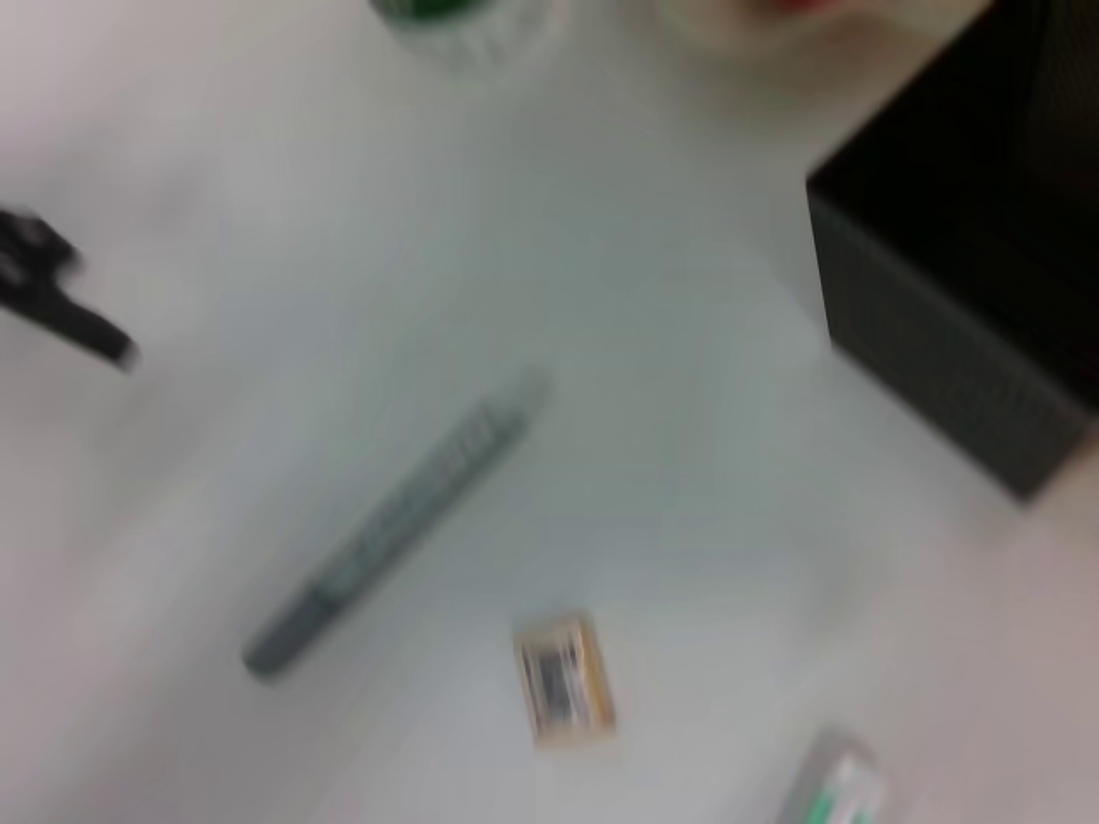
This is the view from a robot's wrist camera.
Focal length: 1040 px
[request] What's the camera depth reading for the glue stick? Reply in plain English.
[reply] The estimated depth of the glue stick from the camera is 10.7 inches.
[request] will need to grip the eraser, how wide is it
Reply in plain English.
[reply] The eraser measures 0.9 inches across.
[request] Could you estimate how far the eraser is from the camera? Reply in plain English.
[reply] The eraser is at a depth of 11.6 inches.
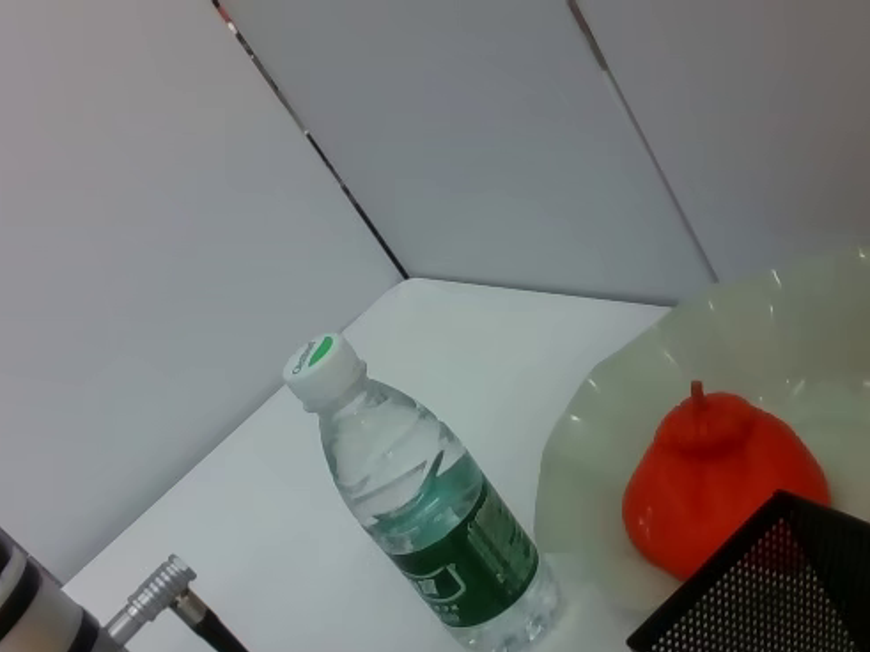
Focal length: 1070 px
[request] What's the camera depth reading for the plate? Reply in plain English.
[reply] The estimated depth of the plate from the camera is 20.4 inches.
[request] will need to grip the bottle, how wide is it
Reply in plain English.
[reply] The bottle measures 2.3 inches across.
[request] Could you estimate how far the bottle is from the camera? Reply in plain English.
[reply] The bottle is at a depth of 18.7 inches.
